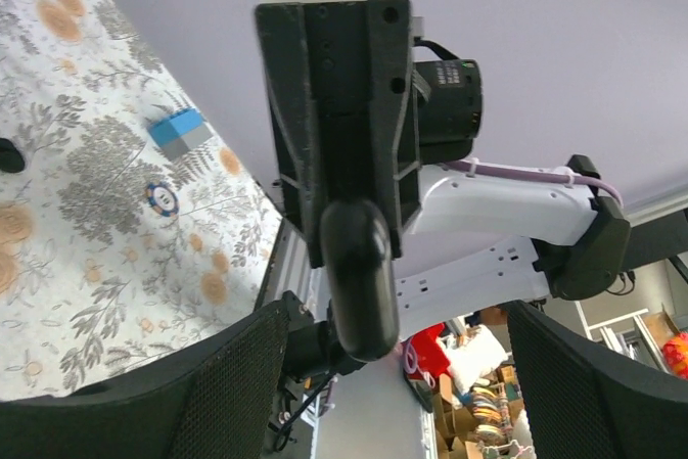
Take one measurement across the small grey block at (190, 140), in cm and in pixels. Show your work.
Physical size ≈ 6.4 cm
Edges: (164, 155), (209, 130)
Size in pixels = sqrt((209 - 164)^2 + (155 - 130)^2) = 51 px
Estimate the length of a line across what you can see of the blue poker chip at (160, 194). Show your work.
Physical size ≈ 4.1 cm
Edges: (154, 182), (171, 216)
Size in pixels = sqrt((171 - 154)^2 + (216 - 182)^2) = 38 px
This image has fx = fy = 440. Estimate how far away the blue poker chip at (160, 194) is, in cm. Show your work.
Depth = focal length * physical size / size in pixels = 440 * 4.1 / 38 = 47.5 cm
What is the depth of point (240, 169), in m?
0.649
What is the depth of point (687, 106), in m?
0.712
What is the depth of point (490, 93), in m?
0.676
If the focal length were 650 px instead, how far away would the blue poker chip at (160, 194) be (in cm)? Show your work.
Depth = focal length * physical size / size in pixels = 650 * 4.1 / 38 = 70.1 cm
